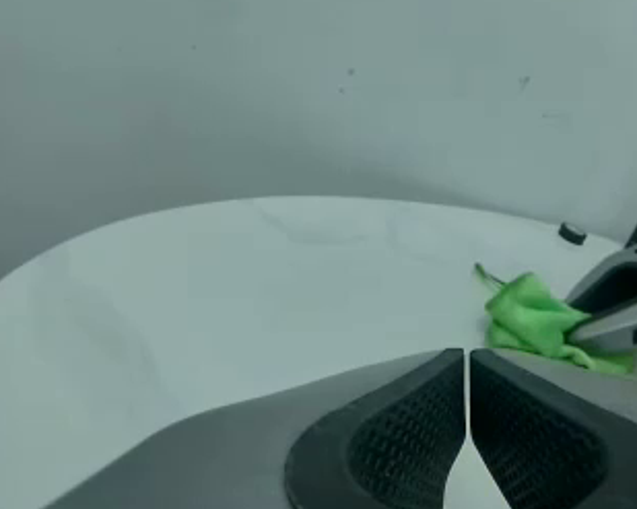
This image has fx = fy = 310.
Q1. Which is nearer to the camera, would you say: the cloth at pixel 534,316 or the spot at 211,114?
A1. The cloth at pixel 534,316.

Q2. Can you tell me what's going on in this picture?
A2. A gripper with dark fingers is in front of a white, round-edged table, where another gripper at the right is touching a crumpled green cloth near a small black object.

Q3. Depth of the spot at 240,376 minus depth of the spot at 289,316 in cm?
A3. -4 cm.

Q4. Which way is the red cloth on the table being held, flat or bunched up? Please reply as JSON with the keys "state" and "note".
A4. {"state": "bunched up", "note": "the cloth is green, not red"}

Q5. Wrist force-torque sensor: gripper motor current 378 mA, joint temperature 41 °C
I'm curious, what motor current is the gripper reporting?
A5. 378 mA

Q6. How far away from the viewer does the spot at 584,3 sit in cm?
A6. 24 cm.

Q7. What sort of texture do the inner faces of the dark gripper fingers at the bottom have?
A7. A bumpy, grid-like texture

